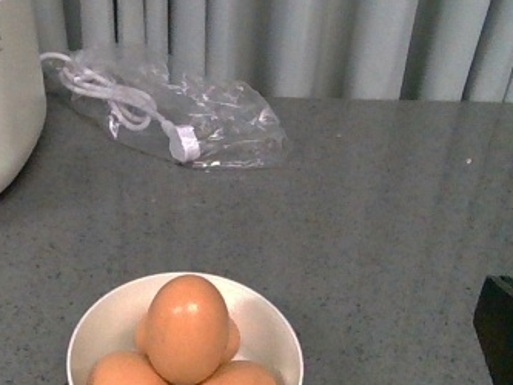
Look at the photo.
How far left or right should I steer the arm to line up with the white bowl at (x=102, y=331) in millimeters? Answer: 44 to the left
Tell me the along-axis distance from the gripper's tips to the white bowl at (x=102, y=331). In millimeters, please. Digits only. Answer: 167
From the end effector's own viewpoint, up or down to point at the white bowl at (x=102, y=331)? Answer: down
